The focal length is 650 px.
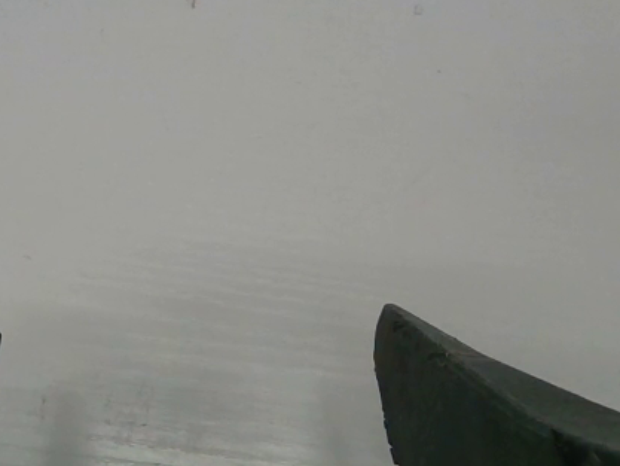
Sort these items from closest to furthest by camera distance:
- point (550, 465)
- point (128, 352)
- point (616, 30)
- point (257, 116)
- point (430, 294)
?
point (550, 465)
point (128, 352)
point (430, 294)
point (257, 116)
point (616, 30)

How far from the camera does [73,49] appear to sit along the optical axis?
0.244 meters

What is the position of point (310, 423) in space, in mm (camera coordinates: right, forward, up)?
(-1, 185, -54)

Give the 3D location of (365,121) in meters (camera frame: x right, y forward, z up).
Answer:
(0.019, 0.241, 0.040)

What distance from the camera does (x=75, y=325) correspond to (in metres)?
0.190

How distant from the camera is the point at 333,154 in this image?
0.760 feet

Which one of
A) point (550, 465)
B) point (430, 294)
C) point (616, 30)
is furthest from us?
point (616, 30)

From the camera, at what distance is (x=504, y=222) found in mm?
225

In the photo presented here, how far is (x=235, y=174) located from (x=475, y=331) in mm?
92

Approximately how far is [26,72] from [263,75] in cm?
9.2

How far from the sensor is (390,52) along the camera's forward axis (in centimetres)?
25.9

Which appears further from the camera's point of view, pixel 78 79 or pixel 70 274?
pixel 78 79

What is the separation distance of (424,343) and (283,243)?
9.6 cm

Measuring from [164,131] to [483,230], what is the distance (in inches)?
4.50

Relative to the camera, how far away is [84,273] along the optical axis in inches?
7.82

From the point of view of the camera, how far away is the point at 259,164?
22.7 cm

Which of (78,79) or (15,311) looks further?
(78,79)

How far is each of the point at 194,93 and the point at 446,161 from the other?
0.094 meters

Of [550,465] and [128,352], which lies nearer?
[550,465]

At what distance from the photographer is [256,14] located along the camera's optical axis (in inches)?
10.33

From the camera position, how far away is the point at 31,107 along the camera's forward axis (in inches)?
8.98

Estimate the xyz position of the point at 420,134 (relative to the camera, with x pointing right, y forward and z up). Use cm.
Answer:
(3.8, 24.0, 3.5)

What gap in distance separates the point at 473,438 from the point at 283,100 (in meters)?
0.165
